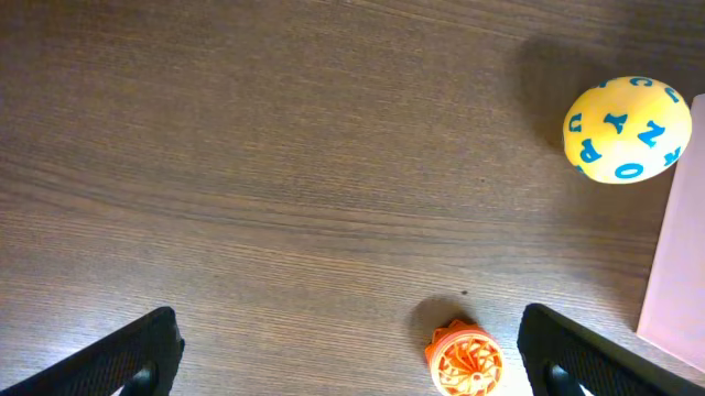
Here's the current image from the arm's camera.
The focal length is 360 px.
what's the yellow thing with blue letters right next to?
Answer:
a pale pink flat object
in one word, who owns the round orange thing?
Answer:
unknown
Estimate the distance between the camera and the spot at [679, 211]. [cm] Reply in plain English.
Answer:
Maybe 26 cm.
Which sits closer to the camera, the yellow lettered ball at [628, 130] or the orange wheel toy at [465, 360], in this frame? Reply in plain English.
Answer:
I'd say the yellow lettered ball.
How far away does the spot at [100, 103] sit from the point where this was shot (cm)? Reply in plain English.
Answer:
The depth is 25 cm.
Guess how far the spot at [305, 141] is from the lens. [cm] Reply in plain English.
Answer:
Maybe 25 cm.
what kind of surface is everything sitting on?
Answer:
a brown wood-grain surface
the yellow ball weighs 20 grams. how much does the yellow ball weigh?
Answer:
20 grams
